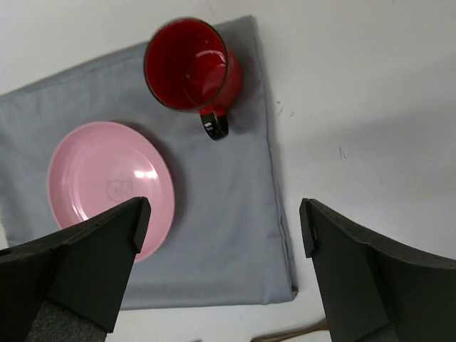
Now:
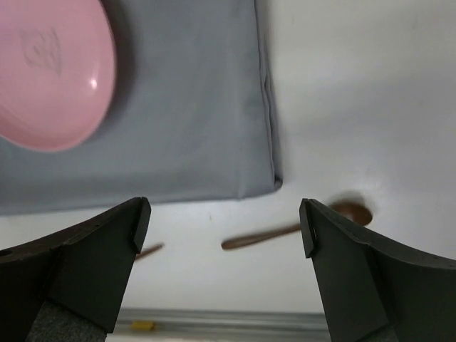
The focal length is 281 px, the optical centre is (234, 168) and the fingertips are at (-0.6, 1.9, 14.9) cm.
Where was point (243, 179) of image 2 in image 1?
[267, 288]
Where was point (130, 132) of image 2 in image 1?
[182, 249]
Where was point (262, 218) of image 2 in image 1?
[283, 320]
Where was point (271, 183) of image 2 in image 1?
[289, 293]
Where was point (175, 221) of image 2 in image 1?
[213, 321]
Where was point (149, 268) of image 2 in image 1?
out of view
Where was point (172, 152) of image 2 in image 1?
[214, 265]
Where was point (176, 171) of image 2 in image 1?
[216, 280]
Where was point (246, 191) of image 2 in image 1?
[270, 298]
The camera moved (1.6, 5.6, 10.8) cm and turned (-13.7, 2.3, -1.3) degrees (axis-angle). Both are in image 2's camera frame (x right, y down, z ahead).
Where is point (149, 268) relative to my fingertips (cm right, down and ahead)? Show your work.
Same point in image 1: out of view, so can't triangulate
Estimated depth ~ 35.9 cm
Right of the camera = (x - centre x) * depth / focal length = (149 - 234) * 35.9 / 281 = -10.9 cm
Down from the camera = (y - centre y) * depth / focal length = (268 - 168) * 35.9 / 281 = 12.8 cm
Offset = (right, down, depth) - fingertips = (-10.9, 12.8, 35.9) - (-0.6, 1.9, 14.9) = (-10.3, 10.9, 21.0) cm
Would the fingertips close on that exact spot? no
